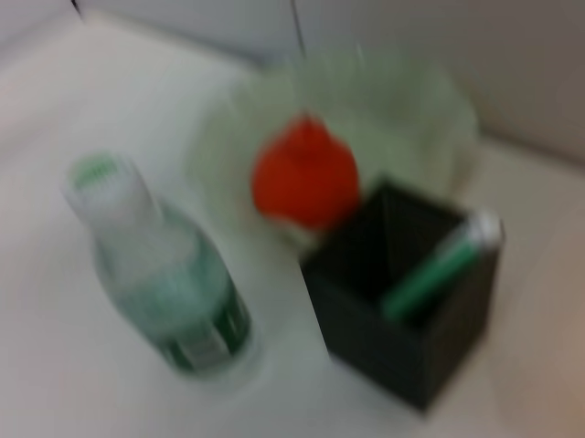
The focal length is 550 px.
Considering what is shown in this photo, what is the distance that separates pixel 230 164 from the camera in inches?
16.93

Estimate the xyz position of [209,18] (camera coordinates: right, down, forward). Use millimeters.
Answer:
(-95, -215, 594)

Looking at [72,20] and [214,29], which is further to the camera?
[72,20]

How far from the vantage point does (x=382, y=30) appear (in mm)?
455

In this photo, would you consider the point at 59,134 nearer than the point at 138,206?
No

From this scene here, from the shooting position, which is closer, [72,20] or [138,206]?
[138,206]

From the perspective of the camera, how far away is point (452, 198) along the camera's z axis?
1.336ft

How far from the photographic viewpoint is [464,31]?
407mm

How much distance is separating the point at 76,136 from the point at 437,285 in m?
0.41

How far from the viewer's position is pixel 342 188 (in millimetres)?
381

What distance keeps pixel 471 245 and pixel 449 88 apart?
0.19 metres

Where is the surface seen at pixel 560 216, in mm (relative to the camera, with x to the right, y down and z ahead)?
(178, -2, 379)

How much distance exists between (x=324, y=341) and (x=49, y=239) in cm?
25.2

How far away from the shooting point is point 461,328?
28.3 cm

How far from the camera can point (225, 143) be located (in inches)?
17.27

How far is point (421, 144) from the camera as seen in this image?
0.42 metres

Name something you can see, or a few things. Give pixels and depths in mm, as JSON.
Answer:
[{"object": "pen holder", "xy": [410, 310], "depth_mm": 288}, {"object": "orange", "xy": [305, 178], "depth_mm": 374}, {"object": "green-and-white glue stick", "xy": [440, 269], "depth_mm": 271}, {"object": "fruit plate", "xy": [430, 110], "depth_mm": 420}]

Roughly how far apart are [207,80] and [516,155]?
1.035 ft
